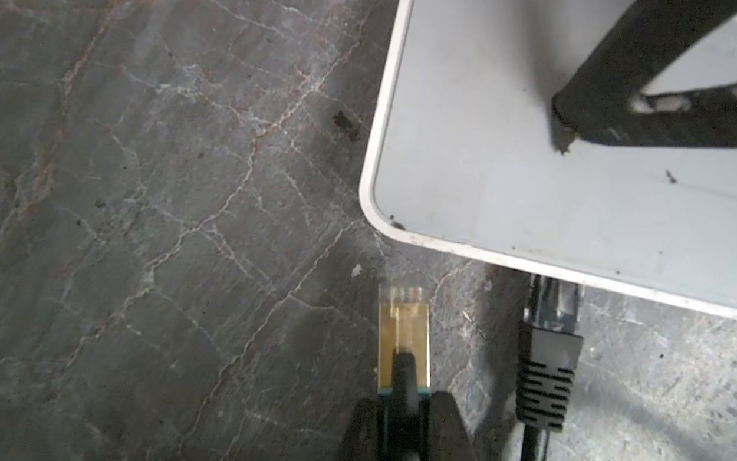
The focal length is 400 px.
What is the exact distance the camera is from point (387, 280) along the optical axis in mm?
112

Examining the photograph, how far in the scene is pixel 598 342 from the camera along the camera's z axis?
10.7 centimetres

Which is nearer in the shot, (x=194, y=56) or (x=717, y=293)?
(x=717, y=293)

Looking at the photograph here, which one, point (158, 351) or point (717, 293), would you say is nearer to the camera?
point (717, 293)

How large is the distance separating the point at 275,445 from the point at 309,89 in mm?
92

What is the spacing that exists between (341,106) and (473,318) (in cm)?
6.8

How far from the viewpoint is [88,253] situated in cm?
11.8

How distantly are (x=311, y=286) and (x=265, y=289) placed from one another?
0.042 ft

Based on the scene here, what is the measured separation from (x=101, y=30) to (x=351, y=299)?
0.337 ft

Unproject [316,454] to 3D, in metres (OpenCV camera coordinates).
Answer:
(-0.013, 0.055, 0.112)

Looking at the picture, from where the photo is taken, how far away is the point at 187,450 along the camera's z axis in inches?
4.52

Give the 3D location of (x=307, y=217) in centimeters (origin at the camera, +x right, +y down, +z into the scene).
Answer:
(-1.7, -0.4, 11.3)

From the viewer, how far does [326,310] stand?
11.3 cm

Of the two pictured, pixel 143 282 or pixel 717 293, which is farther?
pixel 143 282

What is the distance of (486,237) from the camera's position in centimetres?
8.8

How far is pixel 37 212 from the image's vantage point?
0.390 ft

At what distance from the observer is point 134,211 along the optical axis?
0.117 metres

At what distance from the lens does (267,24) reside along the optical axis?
0.115 metres

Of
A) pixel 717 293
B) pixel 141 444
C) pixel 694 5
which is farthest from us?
pixel 141 444

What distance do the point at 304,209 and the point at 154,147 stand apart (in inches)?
1.80

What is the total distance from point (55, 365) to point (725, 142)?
16.6 cm

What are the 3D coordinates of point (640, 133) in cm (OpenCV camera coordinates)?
(5.9, -1.9, 7.8)

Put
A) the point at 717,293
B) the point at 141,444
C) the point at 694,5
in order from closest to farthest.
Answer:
the point at 694,5
the point at 717,293
the point at 141,444
